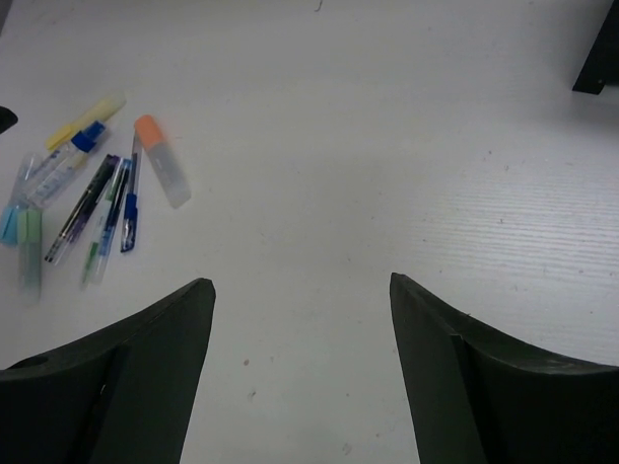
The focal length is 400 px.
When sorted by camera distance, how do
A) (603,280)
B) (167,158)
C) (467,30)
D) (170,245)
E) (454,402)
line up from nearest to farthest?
1. (454,402)
2. (603,280)
3. (467,30)
4. (170,245)
5. (167,158)

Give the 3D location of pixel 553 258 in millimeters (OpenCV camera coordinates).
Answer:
(178, 20, 288)

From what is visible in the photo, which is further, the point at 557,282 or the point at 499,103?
the point at 499,103

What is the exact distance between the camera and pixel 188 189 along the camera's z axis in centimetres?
41.8

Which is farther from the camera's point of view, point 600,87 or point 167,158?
point 167,158

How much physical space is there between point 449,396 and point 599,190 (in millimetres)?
281

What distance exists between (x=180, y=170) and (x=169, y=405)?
0.357m

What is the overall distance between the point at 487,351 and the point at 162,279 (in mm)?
371

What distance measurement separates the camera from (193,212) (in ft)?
1.340

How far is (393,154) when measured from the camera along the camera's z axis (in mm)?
351

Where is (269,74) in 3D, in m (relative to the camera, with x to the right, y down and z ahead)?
(-0.042, -0.166, 0.421)

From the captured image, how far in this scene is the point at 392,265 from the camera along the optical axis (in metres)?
0.327

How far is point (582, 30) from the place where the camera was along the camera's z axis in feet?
1.056

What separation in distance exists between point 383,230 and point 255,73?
0.739ft

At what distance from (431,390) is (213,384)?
29.5 centimetres

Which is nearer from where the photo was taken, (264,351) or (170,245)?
(264,351)

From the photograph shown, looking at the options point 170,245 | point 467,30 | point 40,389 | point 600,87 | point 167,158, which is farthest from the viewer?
point 167,158

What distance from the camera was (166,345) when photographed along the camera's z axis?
0.103 metres

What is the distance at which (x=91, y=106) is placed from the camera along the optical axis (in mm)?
504

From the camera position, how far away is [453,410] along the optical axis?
84mm

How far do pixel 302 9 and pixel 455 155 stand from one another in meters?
0.237

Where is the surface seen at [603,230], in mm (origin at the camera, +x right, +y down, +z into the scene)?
(211, -1, 281)

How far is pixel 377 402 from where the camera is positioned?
304 mm
